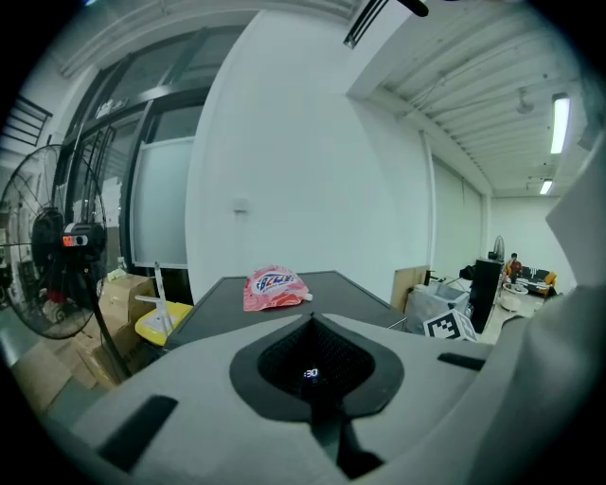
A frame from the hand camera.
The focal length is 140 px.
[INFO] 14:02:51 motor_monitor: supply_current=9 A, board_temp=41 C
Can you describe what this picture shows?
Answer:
A wide-angle view from a gripper shows a dark table with a red and white bag on it in a white-walled room, with a large black fan and cardboard boxes on the left and a person in the far background on the right.
Please give distance of pixel (240, 155) from the pouch at (274, 287). Reply in plain English.
Answer:
As the crow flies, pixel (240, 155) to the pouch at (274, 287) is 88.9 centimeters.
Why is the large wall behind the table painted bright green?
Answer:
It isn't green; the wall is white.
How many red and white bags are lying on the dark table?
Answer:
There is one red and white bag on the table.
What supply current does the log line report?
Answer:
The log line reports a supply current of 9 A.
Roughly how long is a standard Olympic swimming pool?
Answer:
50 metres
